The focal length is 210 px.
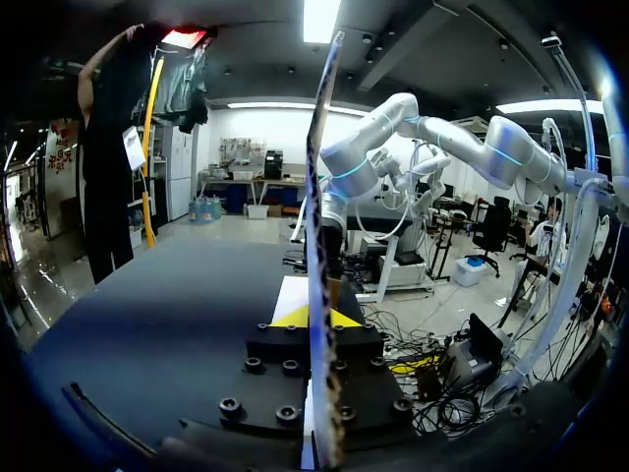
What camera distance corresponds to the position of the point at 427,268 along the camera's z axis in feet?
6.69

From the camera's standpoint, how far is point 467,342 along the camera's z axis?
2.415ft

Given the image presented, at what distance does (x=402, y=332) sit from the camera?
4.260ft

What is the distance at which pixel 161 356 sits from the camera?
21.3 cm

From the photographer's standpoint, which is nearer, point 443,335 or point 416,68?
point 443,335

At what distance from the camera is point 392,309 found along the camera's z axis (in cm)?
158.1

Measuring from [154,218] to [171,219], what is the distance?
0.64 meters

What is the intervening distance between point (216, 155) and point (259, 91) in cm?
191.6

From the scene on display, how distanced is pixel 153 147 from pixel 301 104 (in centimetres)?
331.5

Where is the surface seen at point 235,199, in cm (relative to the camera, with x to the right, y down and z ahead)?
(-175.5, -68.5, 425.3)

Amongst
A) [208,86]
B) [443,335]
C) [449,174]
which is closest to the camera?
[443,335]

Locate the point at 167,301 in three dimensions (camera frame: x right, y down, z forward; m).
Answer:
(-0.320, 0.153, 0.345)

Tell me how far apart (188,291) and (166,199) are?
3.96 m

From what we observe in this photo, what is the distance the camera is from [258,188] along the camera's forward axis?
4.38m

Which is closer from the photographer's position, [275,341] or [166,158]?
[275,341]

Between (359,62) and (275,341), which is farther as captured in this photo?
(359,62)

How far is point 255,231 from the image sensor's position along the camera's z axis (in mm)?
3272

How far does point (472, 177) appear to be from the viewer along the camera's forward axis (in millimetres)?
4556

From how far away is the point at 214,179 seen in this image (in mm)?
4169

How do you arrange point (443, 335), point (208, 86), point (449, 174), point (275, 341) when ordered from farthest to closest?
point (449, 174)
point (208, 86)
point (443, 335)
point (275, 341)

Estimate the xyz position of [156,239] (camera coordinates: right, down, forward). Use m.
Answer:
(-2.467, 0.138, 2.528)

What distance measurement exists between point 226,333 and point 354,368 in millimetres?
317

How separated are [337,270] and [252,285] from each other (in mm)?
221
